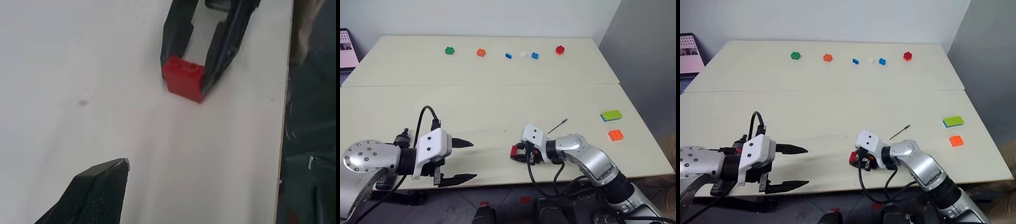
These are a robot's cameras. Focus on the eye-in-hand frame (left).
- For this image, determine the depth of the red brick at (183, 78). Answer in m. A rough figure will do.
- 0.21 metres, roughly.
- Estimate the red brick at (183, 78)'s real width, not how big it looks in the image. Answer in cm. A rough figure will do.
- I'd say 4 centimetres.
